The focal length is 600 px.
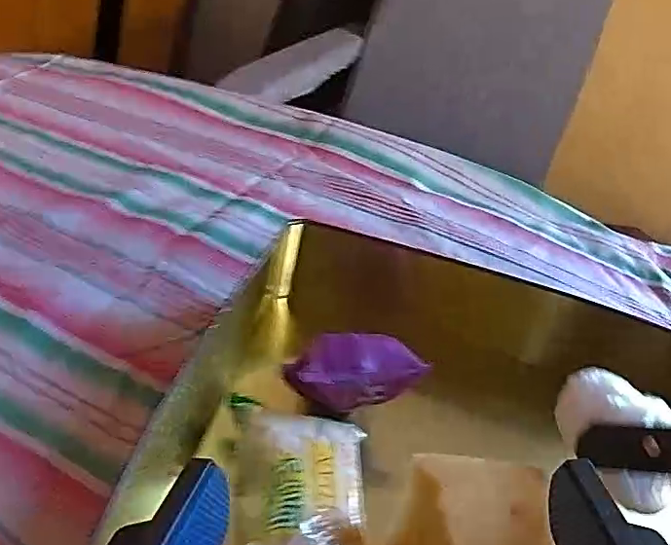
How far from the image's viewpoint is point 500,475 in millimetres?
198

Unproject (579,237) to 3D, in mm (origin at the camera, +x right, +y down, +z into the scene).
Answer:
(210, -32, 486)

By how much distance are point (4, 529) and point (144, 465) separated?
0.250 feet

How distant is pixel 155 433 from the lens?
18.7 cm

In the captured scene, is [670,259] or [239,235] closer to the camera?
[239,235]

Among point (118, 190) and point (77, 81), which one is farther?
point (77, 81)

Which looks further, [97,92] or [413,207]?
[97,92]

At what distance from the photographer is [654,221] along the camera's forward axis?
93.0 centimetres

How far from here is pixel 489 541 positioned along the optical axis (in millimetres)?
174

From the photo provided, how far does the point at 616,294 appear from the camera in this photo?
424 mm

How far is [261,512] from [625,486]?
0.137 m

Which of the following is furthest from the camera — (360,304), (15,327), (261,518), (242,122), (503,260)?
(242,122)

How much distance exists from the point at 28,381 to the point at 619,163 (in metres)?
0.943

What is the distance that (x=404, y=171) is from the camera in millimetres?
503

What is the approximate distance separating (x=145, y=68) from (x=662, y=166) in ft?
3.423

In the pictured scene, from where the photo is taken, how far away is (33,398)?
0.809 ft

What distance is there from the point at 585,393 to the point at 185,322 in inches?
7.95

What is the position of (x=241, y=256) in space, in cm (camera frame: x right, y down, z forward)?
(-5.8, -1.0, 36.7)

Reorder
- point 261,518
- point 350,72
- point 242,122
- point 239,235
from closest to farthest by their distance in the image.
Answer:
point 261,518 → point 239,235 → point 242,122 → point 350,72

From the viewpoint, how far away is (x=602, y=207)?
953mm

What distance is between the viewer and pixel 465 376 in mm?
315

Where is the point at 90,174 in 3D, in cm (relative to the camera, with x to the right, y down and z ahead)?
(-18.2, -7.3, 41.4)

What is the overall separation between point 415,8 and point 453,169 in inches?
22.56
